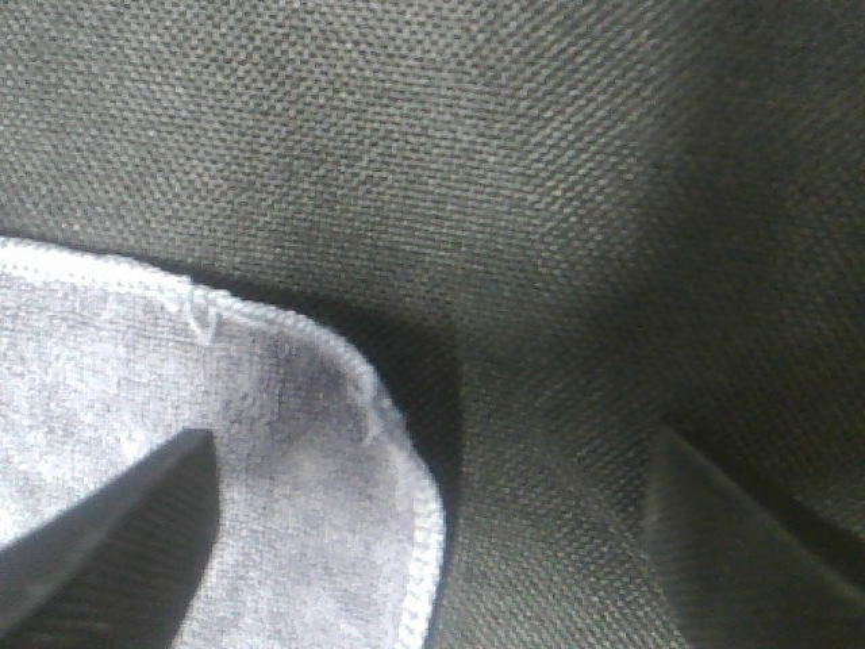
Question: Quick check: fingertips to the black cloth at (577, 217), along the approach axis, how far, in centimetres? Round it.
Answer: about 1 cm

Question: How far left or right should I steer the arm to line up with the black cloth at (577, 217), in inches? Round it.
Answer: 1 in right

